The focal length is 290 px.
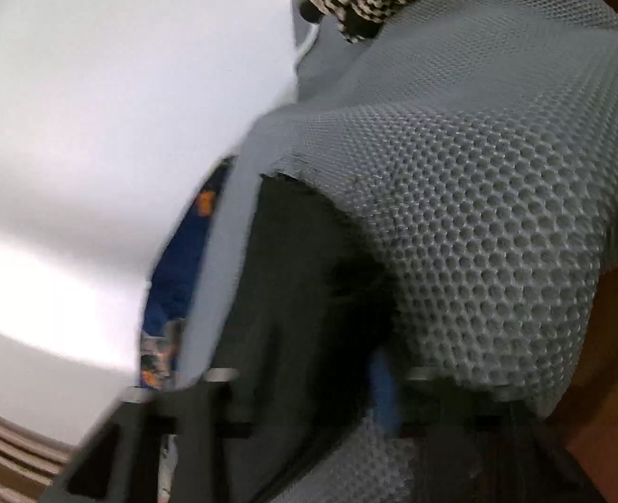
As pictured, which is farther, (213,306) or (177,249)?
(177,249)

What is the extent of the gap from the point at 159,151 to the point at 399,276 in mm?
643

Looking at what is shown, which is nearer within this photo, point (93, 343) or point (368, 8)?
point (368, 8)

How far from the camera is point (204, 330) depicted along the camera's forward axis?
0.494m

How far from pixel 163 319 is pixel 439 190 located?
70.7 cm

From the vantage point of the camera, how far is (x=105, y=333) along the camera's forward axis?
28.13 inches

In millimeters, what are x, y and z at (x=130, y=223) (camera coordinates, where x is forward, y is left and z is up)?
(623, 449, 63)

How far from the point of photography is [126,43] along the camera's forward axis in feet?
1.414

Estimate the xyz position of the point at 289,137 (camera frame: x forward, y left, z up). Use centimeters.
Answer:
(31.6, 2.3, 13.1)

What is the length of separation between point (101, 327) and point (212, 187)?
1.926ft

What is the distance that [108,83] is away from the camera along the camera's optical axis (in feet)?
1.511

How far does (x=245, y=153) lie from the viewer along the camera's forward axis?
1.689 feet

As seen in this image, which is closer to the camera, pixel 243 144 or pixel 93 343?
pixel 243 144

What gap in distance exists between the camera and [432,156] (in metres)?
0.128

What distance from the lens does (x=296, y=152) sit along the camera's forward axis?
285 millimetres

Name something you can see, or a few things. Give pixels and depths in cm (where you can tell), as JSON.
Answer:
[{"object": "mattress", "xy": [485, 217], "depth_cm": 9.7}, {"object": "pants", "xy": [302, 293]}]

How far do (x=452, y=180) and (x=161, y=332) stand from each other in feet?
2.446

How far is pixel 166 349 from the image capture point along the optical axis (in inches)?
26.84
